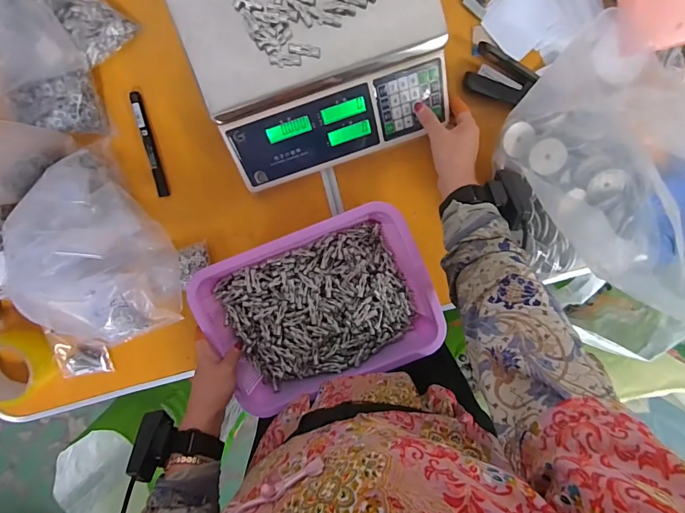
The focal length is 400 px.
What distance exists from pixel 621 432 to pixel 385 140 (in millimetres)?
410

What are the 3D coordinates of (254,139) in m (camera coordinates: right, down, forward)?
(-0.112, -0.148, 0.506)

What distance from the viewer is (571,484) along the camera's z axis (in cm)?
21.5

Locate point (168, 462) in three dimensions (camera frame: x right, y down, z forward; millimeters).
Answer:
(-189, 224, 433)

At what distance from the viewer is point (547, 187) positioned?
0.486 metres

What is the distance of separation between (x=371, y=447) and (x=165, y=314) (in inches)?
16.99

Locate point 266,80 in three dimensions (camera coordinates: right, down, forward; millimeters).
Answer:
(-87, -201, 454)

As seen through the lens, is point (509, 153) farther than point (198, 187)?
No

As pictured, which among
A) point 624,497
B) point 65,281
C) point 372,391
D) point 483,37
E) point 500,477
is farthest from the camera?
point 483,37

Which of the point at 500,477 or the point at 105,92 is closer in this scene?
the point at 500,477

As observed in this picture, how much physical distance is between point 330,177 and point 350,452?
1.263 feet

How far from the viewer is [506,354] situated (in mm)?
320

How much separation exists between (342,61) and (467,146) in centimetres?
17.8

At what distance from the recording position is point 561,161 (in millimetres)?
488

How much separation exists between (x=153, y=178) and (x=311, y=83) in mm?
267

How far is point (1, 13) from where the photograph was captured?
44.1 centimetres

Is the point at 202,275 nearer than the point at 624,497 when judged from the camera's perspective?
No

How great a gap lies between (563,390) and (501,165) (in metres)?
0.312

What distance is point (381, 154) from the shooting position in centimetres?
57.8

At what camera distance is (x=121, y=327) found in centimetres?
56.7

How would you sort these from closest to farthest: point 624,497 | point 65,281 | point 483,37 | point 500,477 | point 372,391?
1. point 624,497
2. point 500,477
3. point 372,391
4. point 65,281
5. point 483,37

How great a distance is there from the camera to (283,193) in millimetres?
578

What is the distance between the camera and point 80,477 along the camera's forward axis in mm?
760
